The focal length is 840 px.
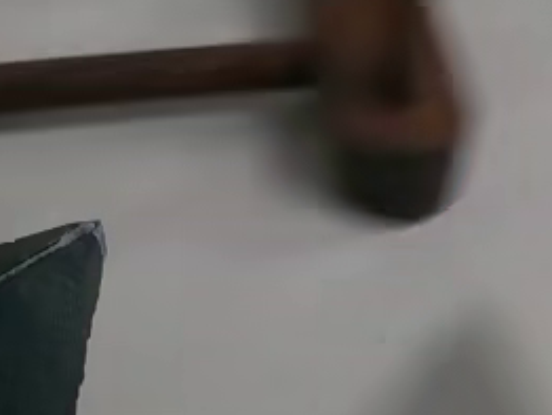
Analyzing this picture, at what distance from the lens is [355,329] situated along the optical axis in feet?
0.439

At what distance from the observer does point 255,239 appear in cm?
14.6

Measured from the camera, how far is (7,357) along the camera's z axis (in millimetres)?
76

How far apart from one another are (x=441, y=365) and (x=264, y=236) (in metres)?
0.038

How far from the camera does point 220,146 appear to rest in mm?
161

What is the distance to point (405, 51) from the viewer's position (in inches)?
5.46

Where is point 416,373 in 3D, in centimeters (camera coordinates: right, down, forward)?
(2.2, 2.6, 12.9)

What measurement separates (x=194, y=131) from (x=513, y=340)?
7.2 cm

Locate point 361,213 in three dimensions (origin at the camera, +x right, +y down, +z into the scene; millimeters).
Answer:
(15, 1, 150)

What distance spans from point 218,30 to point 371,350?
0.085 m

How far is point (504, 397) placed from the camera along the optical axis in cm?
12.5

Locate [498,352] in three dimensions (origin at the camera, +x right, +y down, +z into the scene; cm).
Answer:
(3.5, 2.3, 13.0)

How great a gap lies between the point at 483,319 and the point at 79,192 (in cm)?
7.5

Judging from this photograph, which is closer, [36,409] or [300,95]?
[36,409]

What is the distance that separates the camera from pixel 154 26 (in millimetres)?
184

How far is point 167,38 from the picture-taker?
18.1 centimetres

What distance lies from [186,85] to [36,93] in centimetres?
2.8

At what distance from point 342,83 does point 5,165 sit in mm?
65

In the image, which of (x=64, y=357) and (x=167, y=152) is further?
(x=167, y=152)

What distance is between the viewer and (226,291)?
13.8 cm
